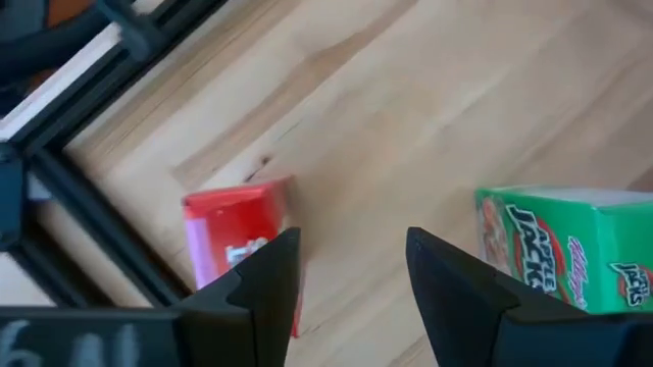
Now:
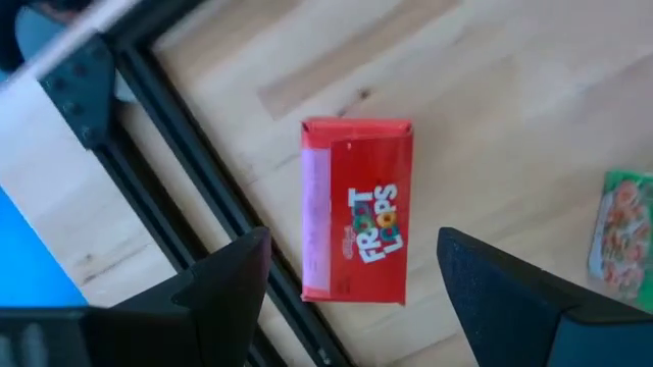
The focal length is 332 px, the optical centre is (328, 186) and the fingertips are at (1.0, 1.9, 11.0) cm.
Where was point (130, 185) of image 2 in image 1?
[48, 278]
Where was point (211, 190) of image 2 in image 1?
[134, 267]
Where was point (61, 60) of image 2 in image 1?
out of view
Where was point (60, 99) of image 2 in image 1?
out of view
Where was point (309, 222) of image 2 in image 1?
[203, 278]
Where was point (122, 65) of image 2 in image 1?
[35, 167]
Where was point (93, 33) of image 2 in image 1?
[3, 143]
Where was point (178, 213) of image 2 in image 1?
[100, 294]
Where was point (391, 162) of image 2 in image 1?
[257, 220]
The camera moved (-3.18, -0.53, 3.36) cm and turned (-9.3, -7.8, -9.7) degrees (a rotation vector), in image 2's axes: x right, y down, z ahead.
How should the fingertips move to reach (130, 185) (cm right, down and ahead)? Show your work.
In image 1: (48, 278)
Lens distortion: small, but the shift is too small to rely on once the turn is undone
Estimated depth ≈ 24.1 cm
Right of the camera ≈ -14.6 cm
Down from the camera ≈ -0.1 cm
Offset = (right, down, depth) − fingertips = (-14.6, -0.1, 24.1) − (1.0, 1.9, 11.0) = (-15.6, -2.0, 13.1) cm
Between the fingers? no
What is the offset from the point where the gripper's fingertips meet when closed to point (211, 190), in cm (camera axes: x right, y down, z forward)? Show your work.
In image 1: (134, 267)
Lens distortion: small, but the shift is too small to rely on once the turn is undone
Estimated depth ≈ 23.6 cm
Right of the camera = (x − centre x) × depth / focal length = (211 − 328) × 23.6 / 332 = -8.3 cm
Down from the camera = (y − centre y) × depth / focal length = (190 − 186) × 23.6 / 332 = 0.3 cm
Offset = (right, down, depth) − fingertips = (-8.3, 0.3, 23.6) − (1.0, 1.9, 11.0) = (-9.3, -1.6, 12.6) cm
Between the fingers? no
